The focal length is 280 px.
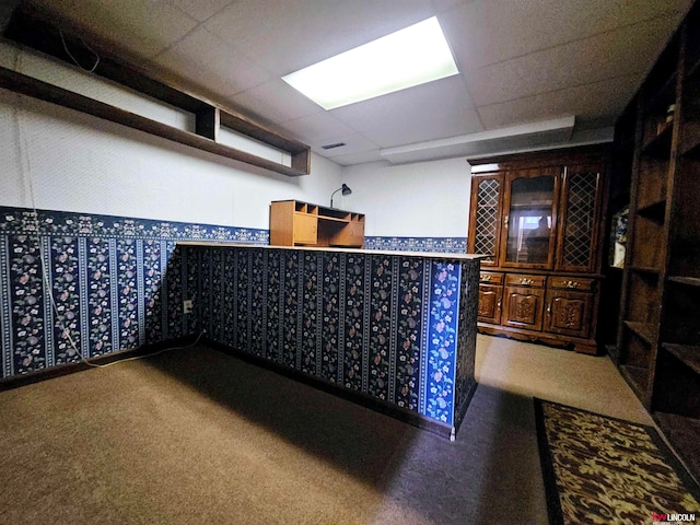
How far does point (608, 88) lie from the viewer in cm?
214

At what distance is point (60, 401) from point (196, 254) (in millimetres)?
1367

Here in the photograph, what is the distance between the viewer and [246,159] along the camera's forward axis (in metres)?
2.81

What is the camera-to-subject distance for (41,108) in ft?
5.75

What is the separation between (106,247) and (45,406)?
1.06 m

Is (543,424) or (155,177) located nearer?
(543,424)

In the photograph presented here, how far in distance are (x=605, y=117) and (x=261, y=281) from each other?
11.4ft

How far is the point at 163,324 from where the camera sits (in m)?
2.42

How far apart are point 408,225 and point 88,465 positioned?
371 centimetres

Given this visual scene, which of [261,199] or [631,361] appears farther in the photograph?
[261,199]

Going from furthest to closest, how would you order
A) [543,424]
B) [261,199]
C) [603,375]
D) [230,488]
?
[261,199], [603,375], [543,424], [230,488]

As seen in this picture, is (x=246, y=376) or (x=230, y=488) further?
(x=246, y=376)

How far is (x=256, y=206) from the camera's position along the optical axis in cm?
316

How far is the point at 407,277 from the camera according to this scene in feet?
4.90

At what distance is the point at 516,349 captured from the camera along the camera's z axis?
107 inches

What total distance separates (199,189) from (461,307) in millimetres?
2494

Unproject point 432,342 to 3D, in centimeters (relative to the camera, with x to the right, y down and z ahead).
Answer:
(43, 42, 144)

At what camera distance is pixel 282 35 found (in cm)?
170

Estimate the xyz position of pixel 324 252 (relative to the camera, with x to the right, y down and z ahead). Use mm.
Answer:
(-161, -65, 1731)

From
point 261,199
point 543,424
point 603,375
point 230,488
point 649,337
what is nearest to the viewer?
point 230,488

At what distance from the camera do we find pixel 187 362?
2166 millimetres

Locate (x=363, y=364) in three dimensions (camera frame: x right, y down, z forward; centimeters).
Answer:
(8, 61, 166)

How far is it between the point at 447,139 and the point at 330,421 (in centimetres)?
313
